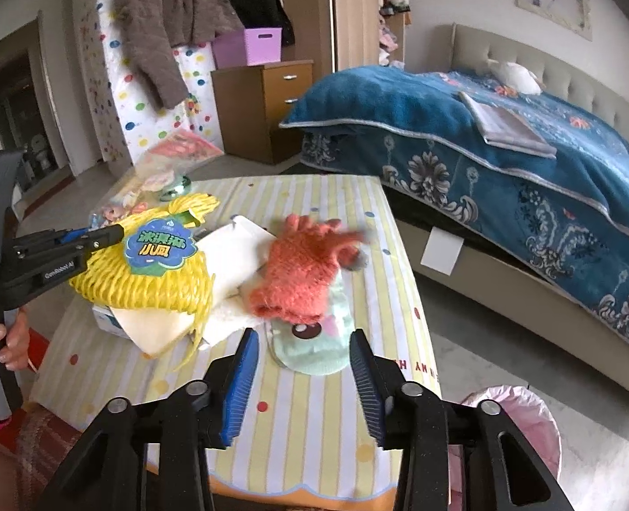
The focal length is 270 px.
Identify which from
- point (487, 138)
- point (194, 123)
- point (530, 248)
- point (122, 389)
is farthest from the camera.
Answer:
point (194, 123)

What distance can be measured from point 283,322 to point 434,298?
686mm

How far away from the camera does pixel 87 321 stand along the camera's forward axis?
25.2cm

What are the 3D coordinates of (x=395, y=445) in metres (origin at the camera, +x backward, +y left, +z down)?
(-0.062, -0.024, 0.054)

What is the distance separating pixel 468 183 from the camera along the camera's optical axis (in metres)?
0.455

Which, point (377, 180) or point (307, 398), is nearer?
point (307, 398)

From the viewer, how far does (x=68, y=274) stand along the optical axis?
133 millimetres

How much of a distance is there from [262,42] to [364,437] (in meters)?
1.642

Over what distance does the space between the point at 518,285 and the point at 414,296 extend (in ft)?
1.371

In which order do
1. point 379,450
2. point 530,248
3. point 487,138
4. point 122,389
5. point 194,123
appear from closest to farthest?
point 379,450, point 122,389, point 487,138, point 530,248, point 194,123

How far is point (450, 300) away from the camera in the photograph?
2.600 feet

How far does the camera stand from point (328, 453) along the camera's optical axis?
0.169 metres

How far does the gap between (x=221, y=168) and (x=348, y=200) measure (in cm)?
133.9

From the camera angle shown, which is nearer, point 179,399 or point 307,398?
point 179,399

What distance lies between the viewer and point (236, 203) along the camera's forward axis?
0.429 m

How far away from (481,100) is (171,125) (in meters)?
1.489

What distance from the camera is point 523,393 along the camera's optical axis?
0.308 metres

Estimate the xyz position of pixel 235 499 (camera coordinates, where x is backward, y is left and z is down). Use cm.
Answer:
(-13.8, 5.8, 18.4)

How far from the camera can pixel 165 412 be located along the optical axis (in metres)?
0.058

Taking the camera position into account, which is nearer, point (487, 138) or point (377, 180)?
point (487, 138)

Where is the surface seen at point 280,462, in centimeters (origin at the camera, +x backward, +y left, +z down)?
(-16.3, 2.4, 15.7)

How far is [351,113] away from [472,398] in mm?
537

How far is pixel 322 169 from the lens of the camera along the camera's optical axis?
0.667m
